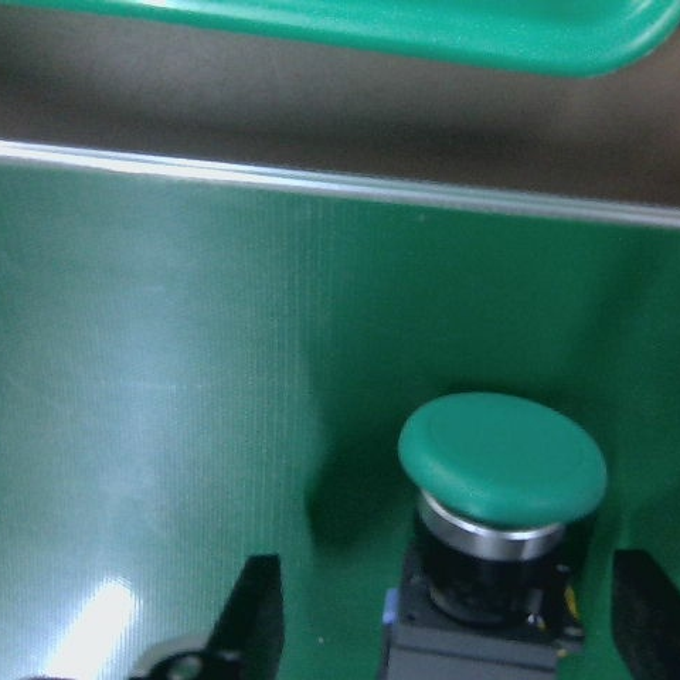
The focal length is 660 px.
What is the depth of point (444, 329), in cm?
13.5
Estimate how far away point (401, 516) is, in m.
0.151
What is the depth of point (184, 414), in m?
0.147
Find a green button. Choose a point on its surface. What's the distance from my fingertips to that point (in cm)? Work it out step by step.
Where the fingertips would meet: at (443, 577), depth ≈ 16.0 cm
Green button: at (500, 459), depth ≈ 12.5 cm
Ahead = object depth − fingertip depth = 12.5 − 16.0 = -3.5 cm
Right of the fingertips ≈ 0.8 cm
Down from the fingertips ≈ -3.5 cm
Total distance = √(ahead² + right² + down²) = √((-3.5)² + 0.8² + (-3.5)²) = 5.0 cm
